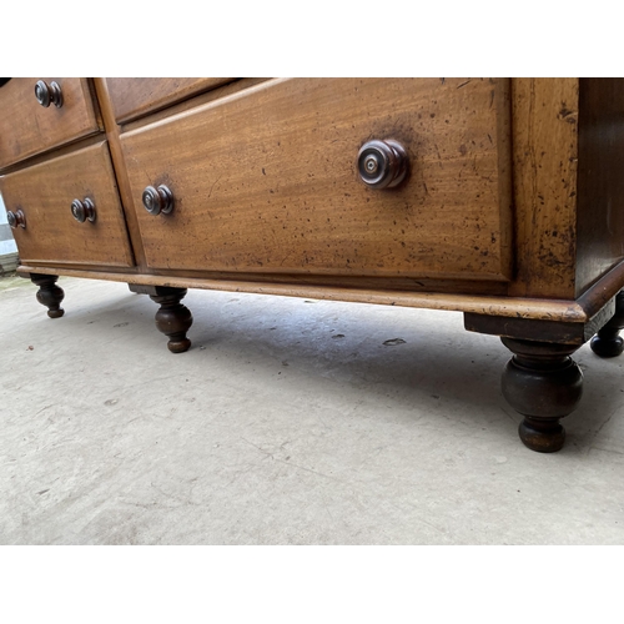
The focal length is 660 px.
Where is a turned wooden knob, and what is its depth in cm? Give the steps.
Pixel: (382, 164)
Edges: (358, 170), (407, 157)
Size in the image = √((407 − 358)² + (170 − 157)²) = 51 px
Actual size ≈ 6.2 cm
Distance = focal length × actual size / size in the image = 660 × 6.2 / 51 = 80.2 cm
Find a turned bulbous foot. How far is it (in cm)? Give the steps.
Pixel: (542, 391)
Edges: (537, 342), (547, 452)
Size in the image = √((547 − 537)² + (452 − 342)²) = 110 px
Actual size ≈ 13.5 cm
Distance = focal length × actual size / size in the image = 660 × 13.5 / 110 = 81.0 cm
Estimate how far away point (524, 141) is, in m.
0.74
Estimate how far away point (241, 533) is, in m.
0.76
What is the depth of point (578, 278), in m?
0.76
